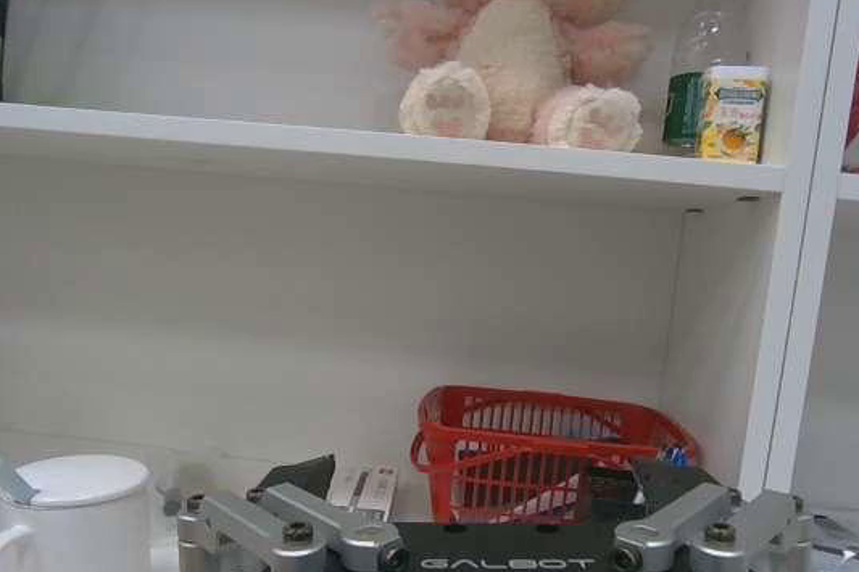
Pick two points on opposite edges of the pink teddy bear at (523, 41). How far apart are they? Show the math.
True size ≈ 22.4 cm
Edge pixels: (394, 41), (647, 41)
Apparent size = 647 − 394 = 253 px
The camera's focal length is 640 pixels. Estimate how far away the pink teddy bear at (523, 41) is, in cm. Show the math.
Distance from the camera = focal length × true size / apparent size = 640 × 22.4 / 253 = 56.7 cm
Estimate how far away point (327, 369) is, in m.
0.714
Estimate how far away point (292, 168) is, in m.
0.576
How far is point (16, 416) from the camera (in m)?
0.747
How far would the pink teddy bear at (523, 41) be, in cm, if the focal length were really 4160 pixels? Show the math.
Distance from the camera = focal length × true size / apparent size = 4160 × 22.4 / 253 = 368.3 cm
